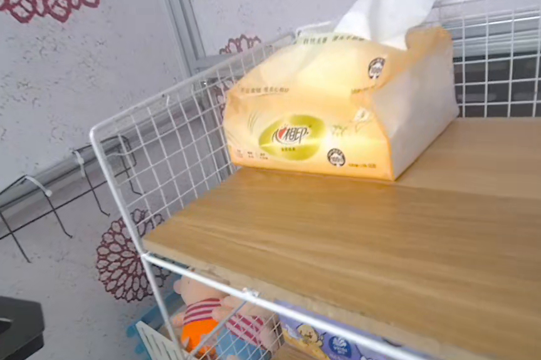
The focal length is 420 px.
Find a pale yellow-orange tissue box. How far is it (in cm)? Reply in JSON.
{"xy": [342, 107], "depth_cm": 24.0}
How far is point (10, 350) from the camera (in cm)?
21.3
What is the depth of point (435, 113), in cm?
25.9
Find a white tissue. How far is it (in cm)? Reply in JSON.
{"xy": [392, 5], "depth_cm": 25.5}
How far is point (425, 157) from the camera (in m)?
0.249
